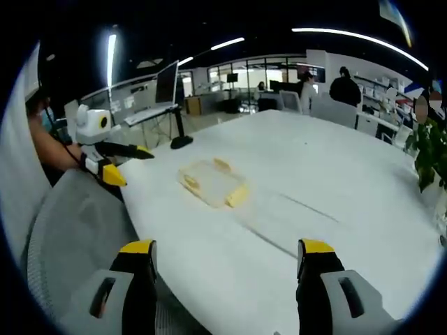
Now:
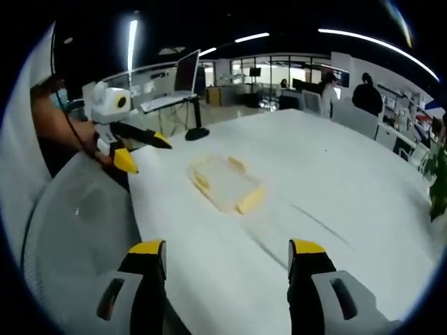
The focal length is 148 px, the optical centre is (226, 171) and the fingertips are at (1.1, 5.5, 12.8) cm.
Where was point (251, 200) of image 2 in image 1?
[239, 194]
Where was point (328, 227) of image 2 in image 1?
[319, 210]
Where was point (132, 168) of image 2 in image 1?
[121, 181]
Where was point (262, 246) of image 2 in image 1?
[257, 233]
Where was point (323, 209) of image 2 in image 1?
[311, 195]
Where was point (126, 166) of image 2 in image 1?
[114, 180]
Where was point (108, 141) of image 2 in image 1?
[95, 159]
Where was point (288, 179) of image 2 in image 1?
[273, 172]
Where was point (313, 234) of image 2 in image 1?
[305, 218]
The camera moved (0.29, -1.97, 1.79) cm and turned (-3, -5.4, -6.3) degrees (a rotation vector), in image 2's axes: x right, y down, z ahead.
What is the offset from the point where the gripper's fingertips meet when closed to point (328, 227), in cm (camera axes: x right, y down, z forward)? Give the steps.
Same point in image 1: (319, 210)
Lens distortion: too large to triangulate
Depth ≈ 20.8 cm
Right of the camera ≈ 18.7 cm
Down from the camera ≈ 10.2 cm
From the fingertips = (right, down, depth) - fingertips = (18.7, 10.2, 20.8) - (1.1, 5.5, 12.8) = (17.6, 4.7, 8.0) cm
Between the fingers? no
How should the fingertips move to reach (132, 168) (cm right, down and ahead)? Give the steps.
Same point in image 1: (121, 181)
Lens distortion: too large to triangulate
Depth ≈ 19.3 cm
Right of the camera ≈ -14.4 cm
Down from the camera ≈ -0.5 cm
From the fingertips = (right, down, depth) - fingertips = (-14.4, -0.5, 19.3) - (1.1, 5.5, 12.8) = (-15.5, -6.0, 6.5) cm
Between the fingers? no
